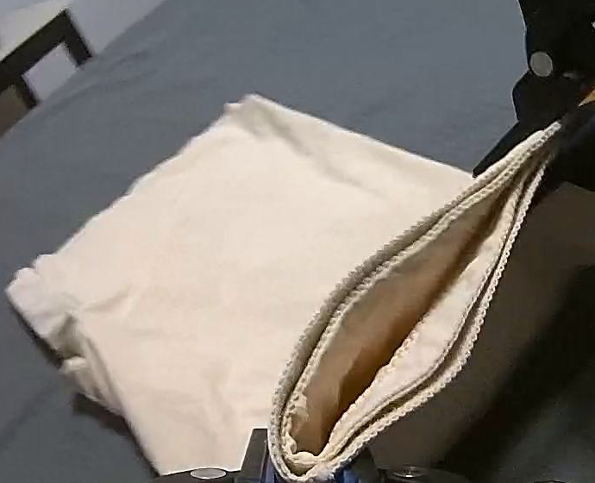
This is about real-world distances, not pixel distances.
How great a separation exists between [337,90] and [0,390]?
33.0 cm

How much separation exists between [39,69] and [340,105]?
1447 mm

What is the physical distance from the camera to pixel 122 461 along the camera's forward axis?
11.99 inches

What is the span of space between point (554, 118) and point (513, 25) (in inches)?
14.01

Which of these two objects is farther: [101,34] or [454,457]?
[101,34]

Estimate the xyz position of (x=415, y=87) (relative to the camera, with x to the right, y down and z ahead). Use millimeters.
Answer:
(88, -116, 469)

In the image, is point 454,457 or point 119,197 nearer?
point 454,457

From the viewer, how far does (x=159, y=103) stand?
0.58 m

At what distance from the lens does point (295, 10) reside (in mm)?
642

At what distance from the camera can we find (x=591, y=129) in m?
0.18

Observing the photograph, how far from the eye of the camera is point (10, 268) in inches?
18.28

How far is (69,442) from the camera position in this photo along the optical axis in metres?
0.32

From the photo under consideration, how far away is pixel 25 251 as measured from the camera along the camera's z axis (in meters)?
0.48

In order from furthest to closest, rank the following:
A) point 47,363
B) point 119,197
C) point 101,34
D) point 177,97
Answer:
point 101,34
point 177,97
point 119,197
point 47,363

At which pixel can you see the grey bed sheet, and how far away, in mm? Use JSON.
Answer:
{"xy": [376, 18], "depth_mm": 576}

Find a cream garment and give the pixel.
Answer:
(219, 242)

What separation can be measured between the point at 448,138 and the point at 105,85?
0.40 meters

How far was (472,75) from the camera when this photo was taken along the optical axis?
1.507ft

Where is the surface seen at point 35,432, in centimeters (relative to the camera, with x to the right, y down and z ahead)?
(-15.1, 10.8, 33.6)
